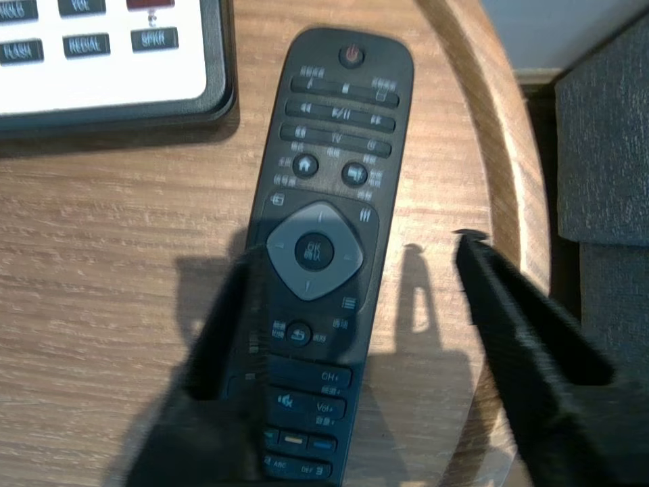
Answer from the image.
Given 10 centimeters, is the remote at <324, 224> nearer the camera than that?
No
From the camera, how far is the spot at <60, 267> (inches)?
6.3 inches
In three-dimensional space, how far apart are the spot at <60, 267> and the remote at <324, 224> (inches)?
4.1 inches
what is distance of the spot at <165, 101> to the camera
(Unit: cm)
14.6 centimeters
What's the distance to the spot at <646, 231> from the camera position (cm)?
47.4 centimeters
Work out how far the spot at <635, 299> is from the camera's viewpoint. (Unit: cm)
51.6 centimeters
